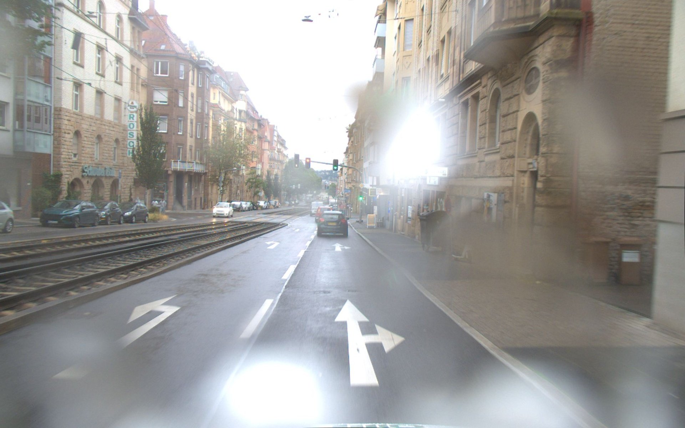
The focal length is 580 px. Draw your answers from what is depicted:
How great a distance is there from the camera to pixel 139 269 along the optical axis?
538 inches

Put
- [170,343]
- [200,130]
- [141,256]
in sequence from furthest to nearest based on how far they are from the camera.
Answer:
[200,130] → [141,256] → [170,343]

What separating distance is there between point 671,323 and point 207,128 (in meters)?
76.8

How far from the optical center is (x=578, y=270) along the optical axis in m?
12.1

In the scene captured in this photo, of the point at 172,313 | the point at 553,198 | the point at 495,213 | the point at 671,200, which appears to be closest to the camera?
the point at 671,200

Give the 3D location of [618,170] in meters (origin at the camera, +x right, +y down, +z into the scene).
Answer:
(5.70, -0.81, 12.12)

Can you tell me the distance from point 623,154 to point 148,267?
11107 mm

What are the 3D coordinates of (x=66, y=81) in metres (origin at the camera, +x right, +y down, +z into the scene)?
(-19.27, -8.41, 39.35)

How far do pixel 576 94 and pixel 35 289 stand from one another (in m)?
11.1

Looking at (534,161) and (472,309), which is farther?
(534,161)

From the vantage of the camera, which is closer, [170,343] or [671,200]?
[170,343]

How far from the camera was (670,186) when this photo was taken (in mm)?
7386

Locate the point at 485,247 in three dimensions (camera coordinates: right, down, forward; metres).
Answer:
(4.07, 1.04, 17.05)

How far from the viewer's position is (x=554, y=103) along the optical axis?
12.0m

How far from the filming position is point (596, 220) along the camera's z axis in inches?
476

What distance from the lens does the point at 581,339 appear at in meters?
6.69

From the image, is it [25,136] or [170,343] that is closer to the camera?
[170,343]

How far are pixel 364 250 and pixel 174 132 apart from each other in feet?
183

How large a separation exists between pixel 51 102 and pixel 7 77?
3.76 meters

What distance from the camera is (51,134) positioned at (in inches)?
1425

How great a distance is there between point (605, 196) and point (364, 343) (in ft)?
25.5

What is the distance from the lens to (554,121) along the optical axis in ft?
39.3

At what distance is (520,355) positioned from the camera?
19.4 feet
